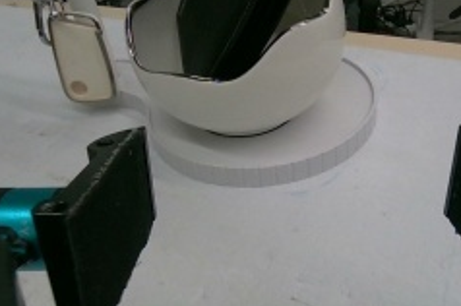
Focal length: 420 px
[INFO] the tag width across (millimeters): 37
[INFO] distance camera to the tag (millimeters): 302
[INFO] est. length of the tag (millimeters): 64
